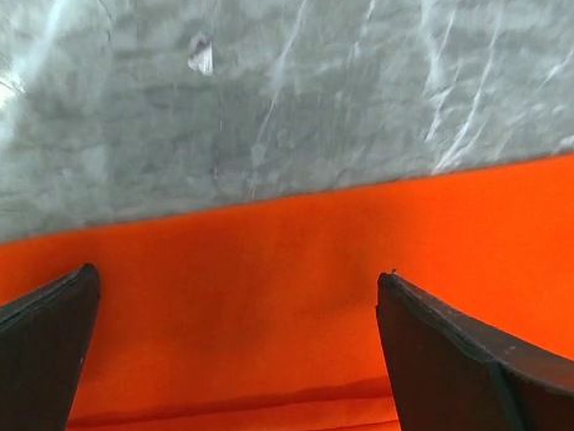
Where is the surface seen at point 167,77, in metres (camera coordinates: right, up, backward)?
(-0.038, 0.043, -0.152)

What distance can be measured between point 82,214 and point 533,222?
189 mm

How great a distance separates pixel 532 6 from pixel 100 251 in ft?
0.647

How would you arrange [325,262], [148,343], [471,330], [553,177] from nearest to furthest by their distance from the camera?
1. [471,330]
2. [148,343]
3. [325,262]
4. [553,177]

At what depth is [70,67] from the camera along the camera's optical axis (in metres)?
0.139

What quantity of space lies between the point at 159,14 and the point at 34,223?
7.5 centimetres

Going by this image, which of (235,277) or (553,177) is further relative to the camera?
(553,177)

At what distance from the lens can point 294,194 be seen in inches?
7.00

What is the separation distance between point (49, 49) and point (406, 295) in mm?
120

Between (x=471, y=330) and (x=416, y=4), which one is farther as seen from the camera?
(x=416, y=4)

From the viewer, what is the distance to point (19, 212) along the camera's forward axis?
140 millimetres

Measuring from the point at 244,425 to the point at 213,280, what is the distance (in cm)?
5.5

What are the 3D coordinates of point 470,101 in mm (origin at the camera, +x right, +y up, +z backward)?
(74, 46, -204)

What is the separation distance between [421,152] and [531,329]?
10.4 centimetres

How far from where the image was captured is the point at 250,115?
166mm

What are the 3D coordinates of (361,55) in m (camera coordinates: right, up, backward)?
(0.027, 0.058, -0.179)

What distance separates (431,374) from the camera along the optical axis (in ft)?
0.346

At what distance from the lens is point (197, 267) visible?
0.163 metres

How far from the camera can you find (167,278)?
0.522 feet

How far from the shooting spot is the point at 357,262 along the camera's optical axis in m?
0.190

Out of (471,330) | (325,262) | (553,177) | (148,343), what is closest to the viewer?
(471,330)

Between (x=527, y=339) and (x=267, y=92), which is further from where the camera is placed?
(x=527, y=339)

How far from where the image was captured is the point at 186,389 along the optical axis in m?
0.165
